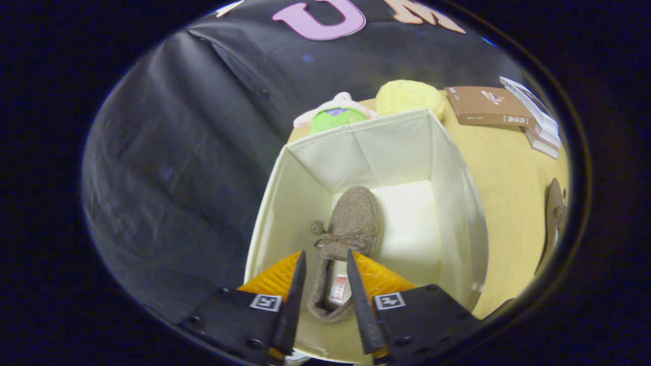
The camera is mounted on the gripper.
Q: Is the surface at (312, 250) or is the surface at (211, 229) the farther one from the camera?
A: The surface at (211, 229).
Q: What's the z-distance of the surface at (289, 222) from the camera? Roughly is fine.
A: About 205 mm.
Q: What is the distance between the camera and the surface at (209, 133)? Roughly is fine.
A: About 475 mm.
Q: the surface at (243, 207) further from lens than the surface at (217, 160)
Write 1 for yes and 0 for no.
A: 1
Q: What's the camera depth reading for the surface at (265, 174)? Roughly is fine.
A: About 705 mm.
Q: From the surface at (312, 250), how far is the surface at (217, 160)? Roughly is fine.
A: About 545 mm.
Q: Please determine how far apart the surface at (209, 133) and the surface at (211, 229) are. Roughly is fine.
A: About 414 mm.
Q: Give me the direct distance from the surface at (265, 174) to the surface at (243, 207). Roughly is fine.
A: About 193 mm.
